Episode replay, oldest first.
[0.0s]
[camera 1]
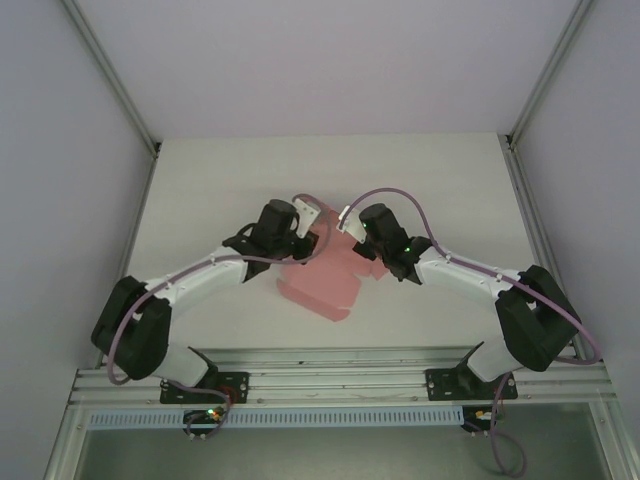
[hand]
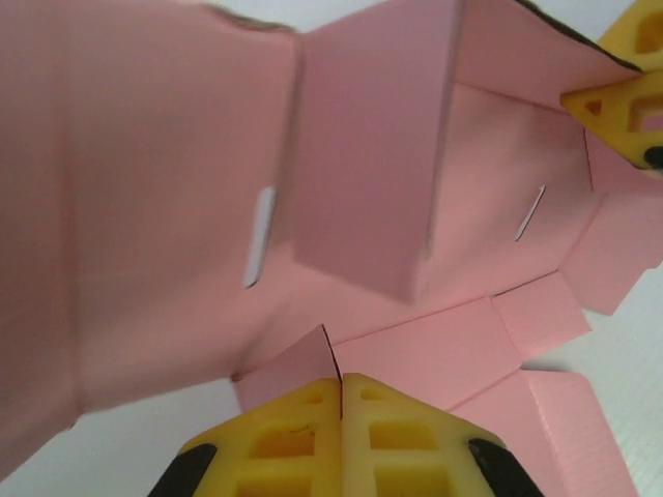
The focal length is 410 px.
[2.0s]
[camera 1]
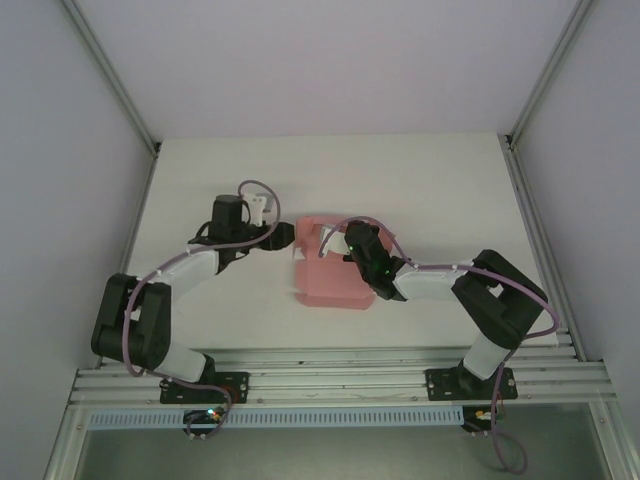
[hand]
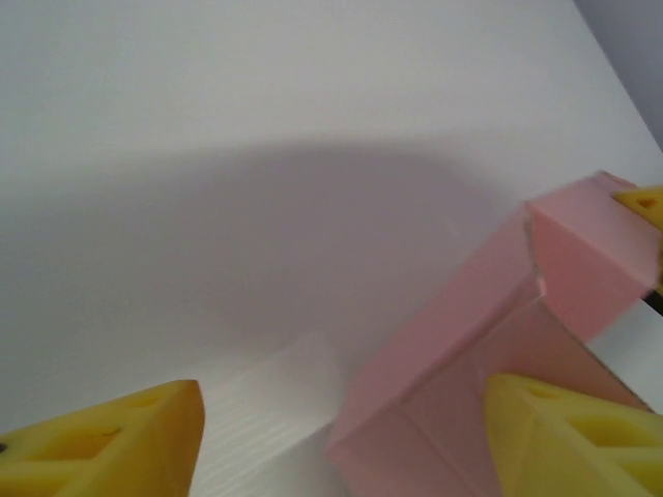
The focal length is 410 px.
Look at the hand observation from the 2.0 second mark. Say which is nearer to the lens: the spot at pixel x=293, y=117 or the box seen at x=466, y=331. the box seen at x=466, y=331
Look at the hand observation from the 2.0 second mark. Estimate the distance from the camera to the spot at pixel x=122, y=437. 67 millimetres
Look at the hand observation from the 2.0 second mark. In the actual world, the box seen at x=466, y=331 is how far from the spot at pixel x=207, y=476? 129 millimetres
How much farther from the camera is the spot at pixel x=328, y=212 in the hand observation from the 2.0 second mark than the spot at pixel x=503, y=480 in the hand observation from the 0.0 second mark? 187 millimetres
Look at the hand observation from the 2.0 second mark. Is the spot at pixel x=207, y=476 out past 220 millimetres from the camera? no
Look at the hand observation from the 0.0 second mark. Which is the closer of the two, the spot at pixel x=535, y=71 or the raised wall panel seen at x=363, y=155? the raised wall panel seen at x=363, y=155
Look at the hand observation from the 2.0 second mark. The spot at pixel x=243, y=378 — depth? 184 millimetres
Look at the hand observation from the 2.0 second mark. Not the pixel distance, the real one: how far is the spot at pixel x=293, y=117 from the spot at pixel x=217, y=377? 159 millimetres
